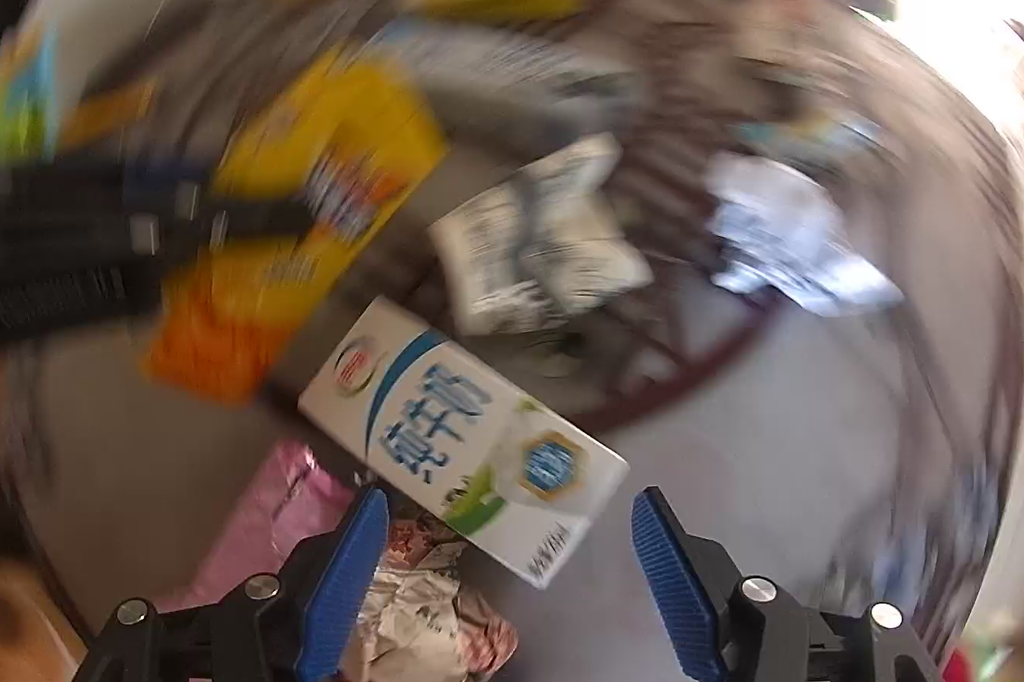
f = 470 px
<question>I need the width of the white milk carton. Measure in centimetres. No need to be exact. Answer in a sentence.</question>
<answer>It measures about 5 centimeters.</answer>
